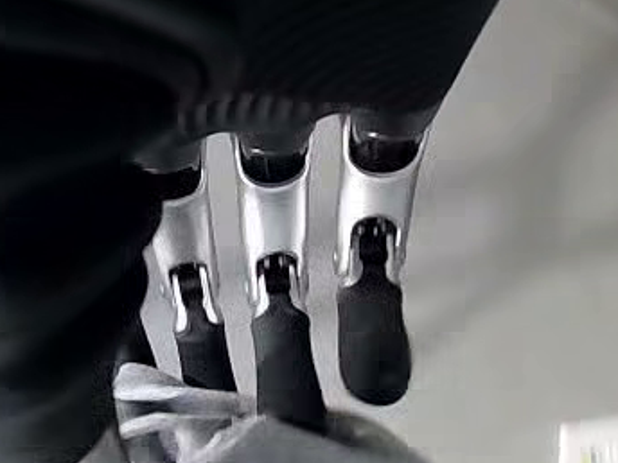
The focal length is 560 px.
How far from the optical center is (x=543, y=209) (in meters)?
0.51

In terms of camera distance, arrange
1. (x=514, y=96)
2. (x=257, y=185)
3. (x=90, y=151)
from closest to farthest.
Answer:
(x=90, y=151), (x=257, y=185), (x=514, y=96)

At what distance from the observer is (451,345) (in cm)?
51.8

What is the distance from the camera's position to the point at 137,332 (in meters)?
0.13

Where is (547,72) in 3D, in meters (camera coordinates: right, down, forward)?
(0.171, -0.113, 0.487)

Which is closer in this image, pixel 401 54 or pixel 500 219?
pixel 401 54

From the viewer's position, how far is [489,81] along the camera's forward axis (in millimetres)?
477

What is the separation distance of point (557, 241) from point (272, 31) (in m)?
0.49

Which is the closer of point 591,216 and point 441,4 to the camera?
point 441,4

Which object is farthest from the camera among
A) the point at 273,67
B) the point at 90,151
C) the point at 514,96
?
the point at 514,96

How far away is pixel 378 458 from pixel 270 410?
0.091 ft

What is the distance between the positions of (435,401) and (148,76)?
1.677 feet

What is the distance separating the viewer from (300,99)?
92mm

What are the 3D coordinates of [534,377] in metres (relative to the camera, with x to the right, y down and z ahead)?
(0.201, 0.135, 0.543)

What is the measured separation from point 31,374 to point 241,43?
4.8 centimetres

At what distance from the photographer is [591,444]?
577 millimetres

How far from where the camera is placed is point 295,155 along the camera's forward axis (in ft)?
0.50

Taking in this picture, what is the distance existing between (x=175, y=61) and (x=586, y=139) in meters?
0.50

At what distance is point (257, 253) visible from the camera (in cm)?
16.4

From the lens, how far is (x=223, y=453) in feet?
0.34

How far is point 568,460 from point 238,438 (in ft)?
1.86

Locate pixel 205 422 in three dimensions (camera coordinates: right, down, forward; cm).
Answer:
(-2.2, 4.1, 11.5)
